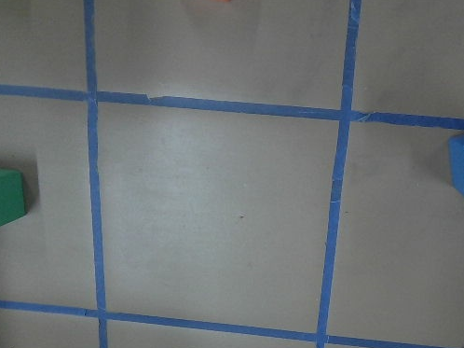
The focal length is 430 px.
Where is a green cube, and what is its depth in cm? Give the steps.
Pixel: (8, 198)
Endpoints: (9, 170), (9, 221)
Size in the image = 221 − 170 = 51 px
True size ≈ 5.1 cm
Depth = focal length × true size / size in the image = 430 × 5.1 / 51 = 43.0 cm
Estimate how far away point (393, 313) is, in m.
0.456
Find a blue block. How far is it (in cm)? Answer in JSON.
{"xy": [460, 145], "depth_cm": 36.7}
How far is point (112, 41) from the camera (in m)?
0.404
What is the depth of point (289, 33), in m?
0.390
